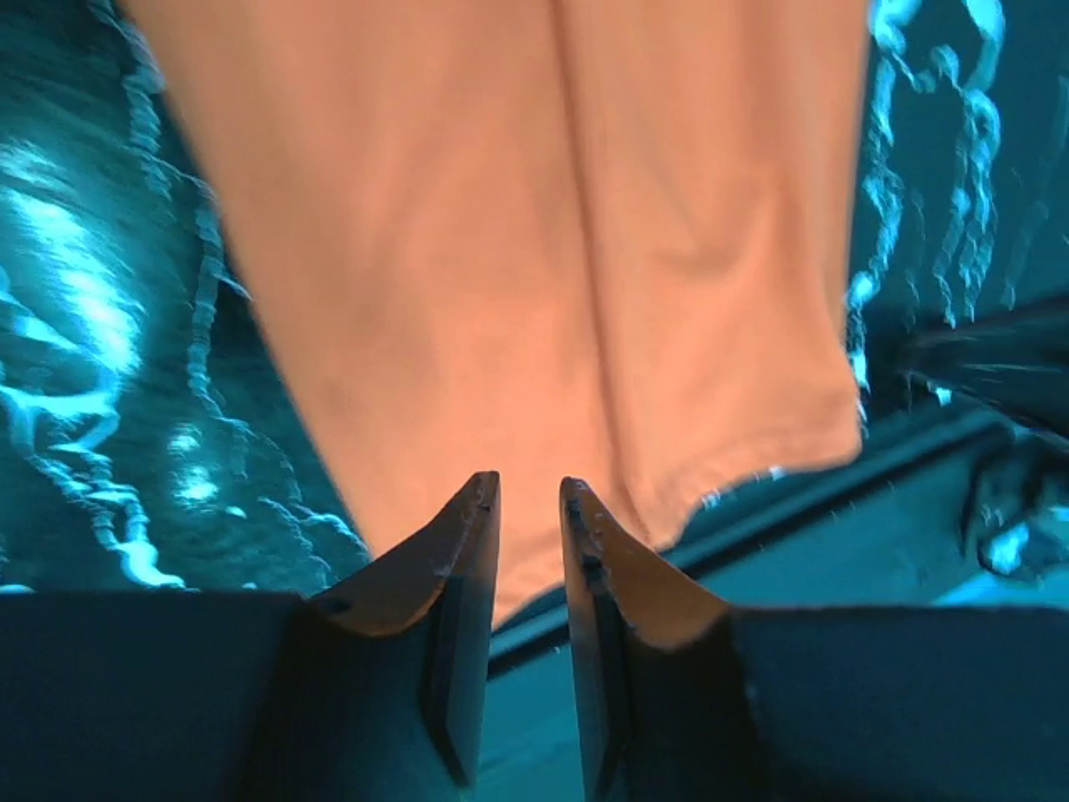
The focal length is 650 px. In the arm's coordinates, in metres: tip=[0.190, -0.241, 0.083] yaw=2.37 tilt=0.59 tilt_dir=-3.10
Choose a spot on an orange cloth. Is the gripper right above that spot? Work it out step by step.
Orange cloth: pixel (540, 233)
Where the gripper would land: (436, 378)
Offset right in the picture: about 0.034 m
Offset up in the picture: about 0.044 m
Picture right, in the arm's axes = (cos(yaw), sin(yaw)) = (cos(2.37), sin(2.37)) = (-0.717, 0.697)
Picture up, in the arm's axes = (-sin(yaw), cos(yaw)) = (-0.697, -0.717)
Move = offset right * picture right + offset up * picture up = 0.034 * (-0.717, 0.697) + 0.044 * (-0.697, -0.717) = (-0.055, -0.008) m
Target = tip + move = (0.190, -0.241) + (-0.055, -0.008) = (0.135, -0.249) m
Distance to move = sqrt((-0.055)^2 + (-0.008)^2) = 0.056 m
Lined up (within 0.02 m)? 0.056 >= 0.02, so no
